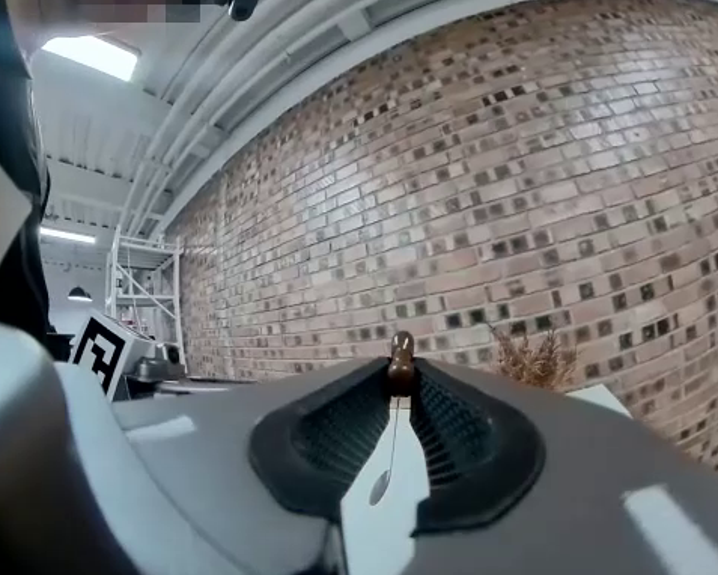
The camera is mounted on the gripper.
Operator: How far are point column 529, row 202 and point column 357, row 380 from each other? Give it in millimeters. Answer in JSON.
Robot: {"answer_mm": 710}
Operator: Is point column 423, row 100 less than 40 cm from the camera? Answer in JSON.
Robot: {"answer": false}
